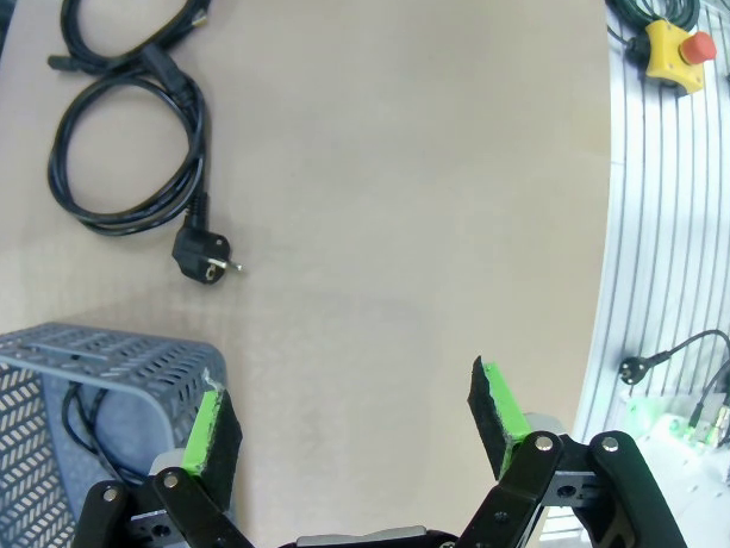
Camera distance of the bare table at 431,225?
0.316 metres
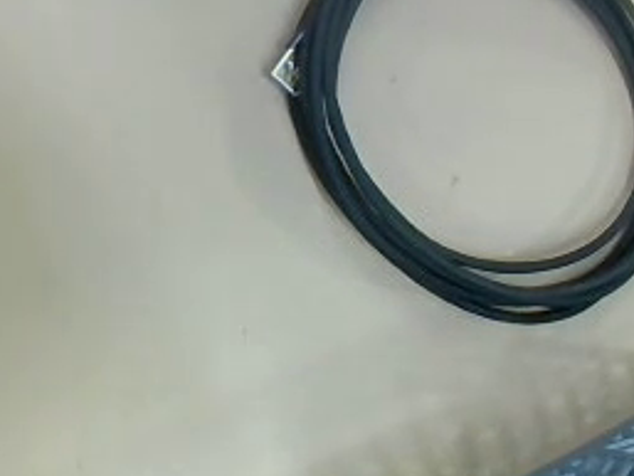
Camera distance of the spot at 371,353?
0.324 metres
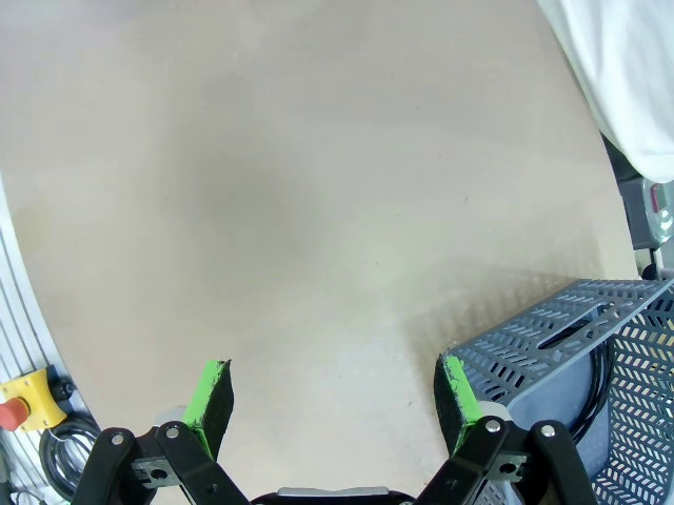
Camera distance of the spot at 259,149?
0.291 metres
